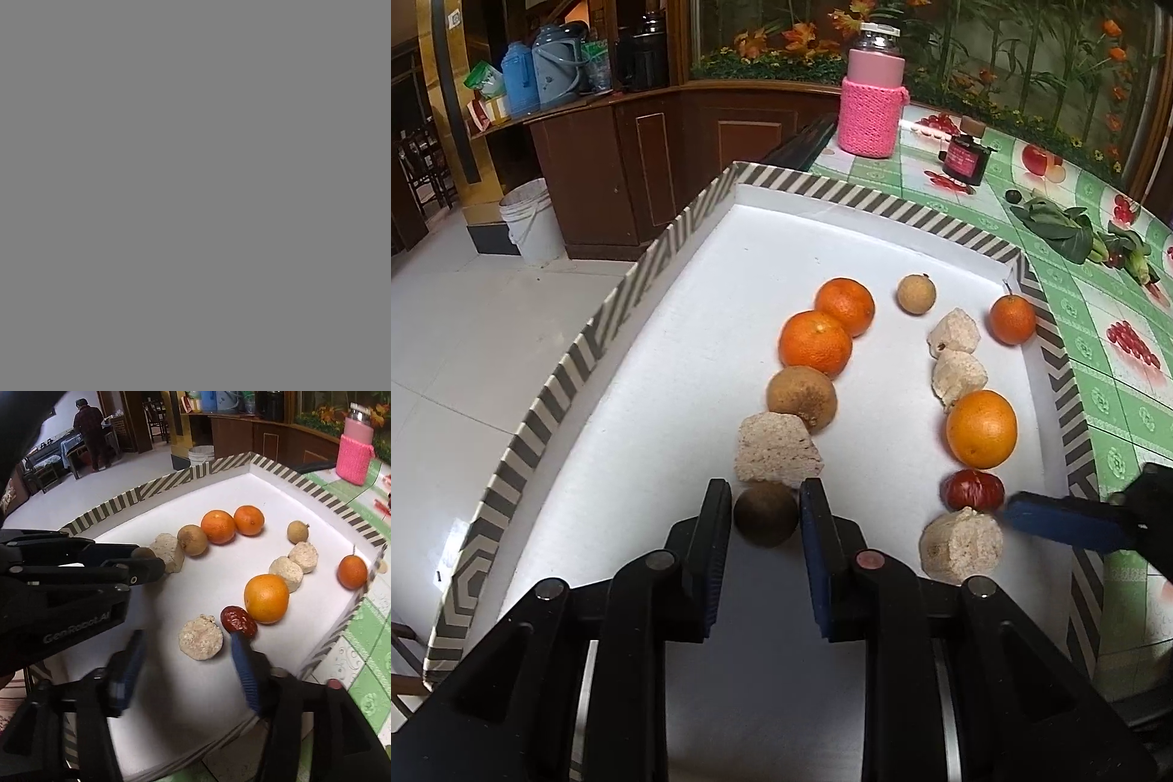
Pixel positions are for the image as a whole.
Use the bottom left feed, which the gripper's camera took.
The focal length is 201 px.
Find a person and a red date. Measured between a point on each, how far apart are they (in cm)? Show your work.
Person: at (89, 430), depth ≈ 216.6 cm
Red date: at (239, 622), depth ≈ 12.8 cm
Difference in the image plane ≈ 284.7 cm
Depth difference = 216.6 - 12.8 = 203.8 cm
Total distance = √(difference in the image plane² + depth difference²) = √(284.7² + 203.8²) = 350.1 cm
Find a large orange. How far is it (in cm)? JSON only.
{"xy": [267, 598], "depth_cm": 12.1}
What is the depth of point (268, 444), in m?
1.056
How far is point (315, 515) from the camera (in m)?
0.204
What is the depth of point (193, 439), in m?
1.637
